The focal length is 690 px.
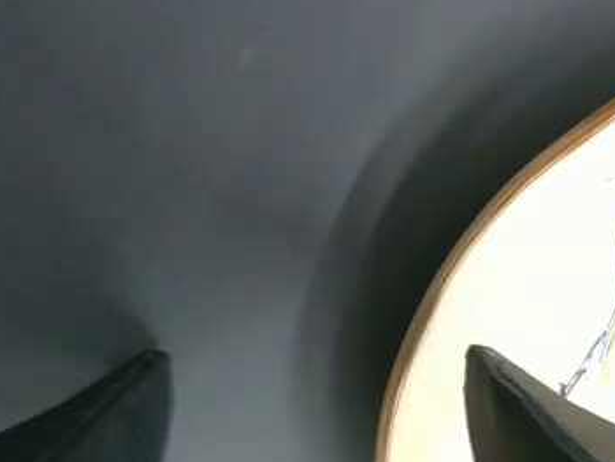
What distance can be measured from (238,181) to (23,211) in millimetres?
42

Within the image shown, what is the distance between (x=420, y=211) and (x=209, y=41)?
6.9 centimetres

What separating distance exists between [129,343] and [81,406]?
3.8 centimetres

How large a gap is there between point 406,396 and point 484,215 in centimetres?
4.5

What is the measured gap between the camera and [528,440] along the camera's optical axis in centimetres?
9.9

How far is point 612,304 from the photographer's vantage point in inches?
8.37

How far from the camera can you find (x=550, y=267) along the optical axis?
0.188 metres

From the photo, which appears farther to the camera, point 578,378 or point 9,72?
point 578,378

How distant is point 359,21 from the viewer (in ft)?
0.469

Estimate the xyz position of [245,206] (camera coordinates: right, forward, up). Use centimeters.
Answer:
(-1.3, 14.5, 0.5)

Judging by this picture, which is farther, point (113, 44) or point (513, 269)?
point (513, 269)

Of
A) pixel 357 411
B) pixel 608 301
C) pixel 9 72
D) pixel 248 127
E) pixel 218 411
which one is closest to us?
pixel 9 72

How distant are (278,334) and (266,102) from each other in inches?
2.19

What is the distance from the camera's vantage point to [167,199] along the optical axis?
5.36 inches

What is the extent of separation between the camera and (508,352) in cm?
19.5

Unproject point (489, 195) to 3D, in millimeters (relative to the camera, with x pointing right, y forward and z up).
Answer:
(48, 181, 9)

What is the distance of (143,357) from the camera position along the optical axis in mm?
137

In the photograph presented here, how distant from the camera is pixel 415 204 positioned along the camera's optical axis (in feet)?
0.554

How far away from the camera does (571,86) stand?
181 millimetres

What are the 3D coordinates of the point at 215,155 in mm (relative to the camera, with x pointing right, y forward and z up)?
(-18, 138, 15)

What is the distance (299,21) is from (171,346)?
0.240 feet

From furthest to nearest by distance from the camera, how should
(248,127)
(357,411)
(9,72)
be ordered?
(357,411)
(248,127)
(9,72)

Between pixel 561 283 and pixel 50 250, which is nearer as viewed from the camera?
pixel 50 250
